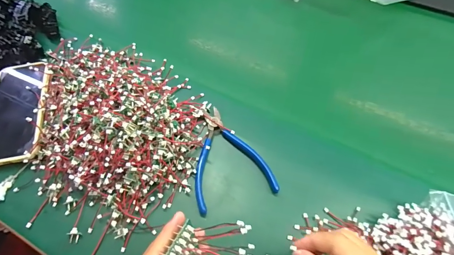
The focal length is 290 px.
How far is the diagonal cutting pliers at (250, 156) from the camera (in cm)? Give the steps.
Opposite edges: (214, 107), (202, 216)
Real size parallel to the image plane ~ 14.8 cm
Apparent size = sqrt((214 - 202)**2 + (216 - 107)**2) = 110 px
Distance = focal length * real size / apparent size = 290 * 14.8 / 110 = 39.0 cm
